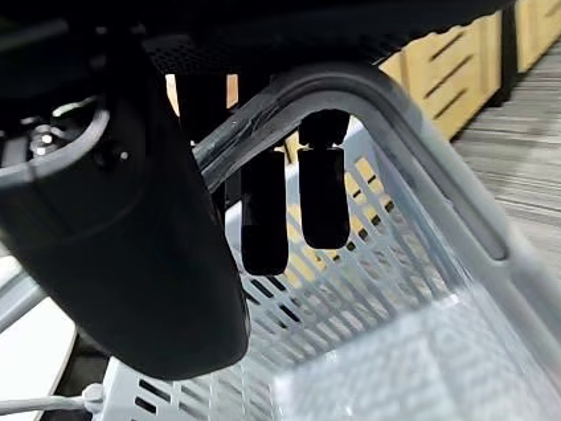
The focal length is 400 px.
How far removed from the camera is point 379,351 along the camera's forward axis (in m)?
0.419

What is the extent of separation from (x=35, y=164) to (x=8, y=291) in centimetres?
7.4

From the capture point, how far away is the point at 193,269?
0.227 feet

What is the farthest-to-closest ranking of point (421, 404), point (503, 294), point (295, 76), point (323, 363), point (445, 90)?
point (445, 90), point (323, 363), point (421, 404), point (503, 294), point (295, 76)

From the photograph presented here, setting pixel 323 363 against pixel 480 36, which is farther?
pixel 480 36

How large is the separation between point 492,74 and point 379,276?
4.420ft

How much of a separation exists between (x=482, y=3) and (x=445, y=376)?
373 mm

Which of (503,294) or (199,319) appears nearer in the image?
(199,319)

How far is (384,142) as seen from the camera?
0.319 ft

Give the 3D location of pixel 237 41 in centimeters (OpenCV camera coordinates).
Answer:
(-0.7, -2.8, 6.5)

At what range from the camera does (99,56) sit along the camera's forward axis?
52 mm

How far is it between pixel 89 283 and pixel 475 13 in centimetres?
8.1

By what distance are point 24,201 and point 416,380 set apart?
40.3cm

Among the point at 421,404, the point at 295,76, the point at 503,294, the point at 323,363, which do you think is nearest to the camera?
the point at 295,76

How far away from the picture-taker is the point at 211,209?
7.1cm

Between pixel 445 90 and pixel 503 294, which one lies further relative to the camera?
pixel 445 90

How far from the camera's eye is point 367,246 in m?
0.382

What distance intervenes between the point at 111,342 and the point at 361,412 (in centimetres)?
36.8

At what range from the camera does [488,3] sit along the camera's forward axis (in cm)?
7.4

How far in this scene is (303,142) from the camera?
145 mm

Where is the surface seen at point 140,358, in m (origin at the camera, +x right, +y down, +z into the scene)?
(-0.028, 0.029, 0.077)

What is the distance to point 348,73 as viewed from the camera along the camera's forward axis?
0.084 meters

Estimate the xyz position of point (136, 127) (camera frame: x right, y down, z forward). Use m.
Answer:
(-0.021, -0.012, 0.055)
